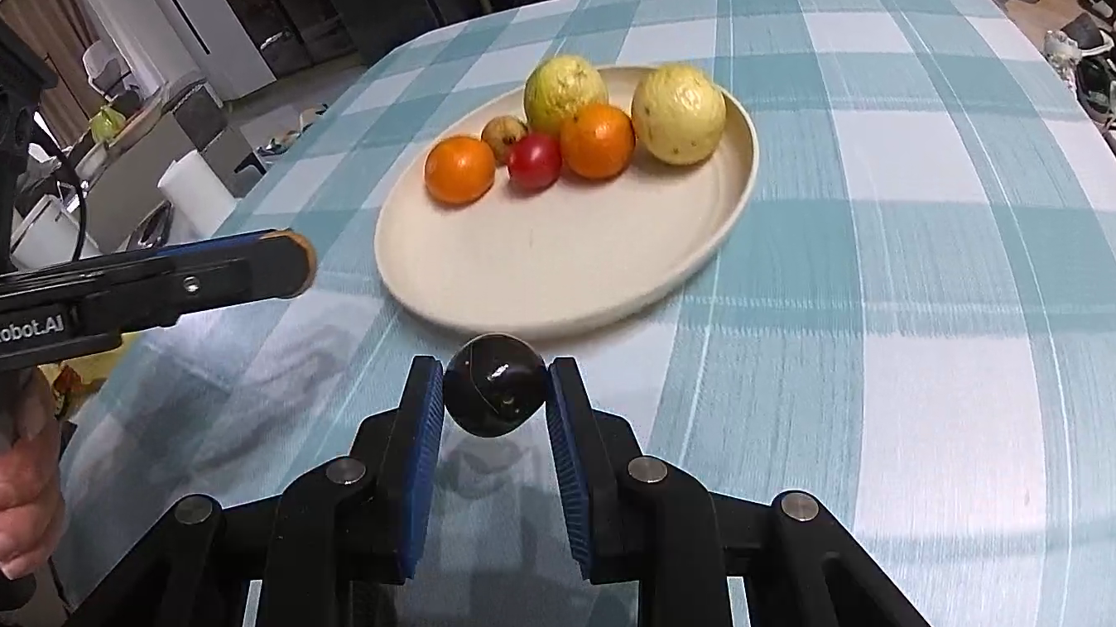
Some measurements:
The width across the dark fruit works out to 1.0 inches.
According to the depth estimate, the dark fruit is 4.7 inches from the camera.
